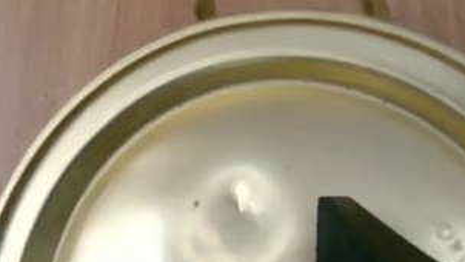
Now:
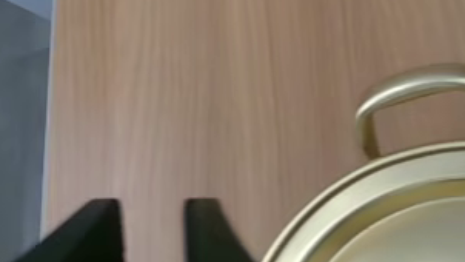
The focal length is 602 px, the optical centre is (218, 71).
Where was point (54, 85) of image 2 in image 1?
out of view
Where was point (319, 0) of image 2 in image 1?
out of view
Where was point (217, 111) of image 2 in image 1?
out of view
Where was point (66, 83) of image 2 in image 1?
out of view
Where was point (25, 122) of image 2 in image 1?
out of view
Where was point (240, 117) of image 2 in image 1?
out of view
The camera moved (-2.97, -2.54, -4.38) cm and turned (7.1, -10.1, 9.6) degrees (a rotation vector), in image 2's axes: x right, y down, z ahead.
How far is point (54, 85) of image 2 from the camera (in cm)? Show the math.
In image 1: out of view, so can't triangulate
Estimated depth ~ 41.2 cm
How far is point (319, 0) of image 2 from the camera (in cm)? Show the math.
In image 1: out of view, so can't triangulate
Estimated depth ~ 32.9 cm
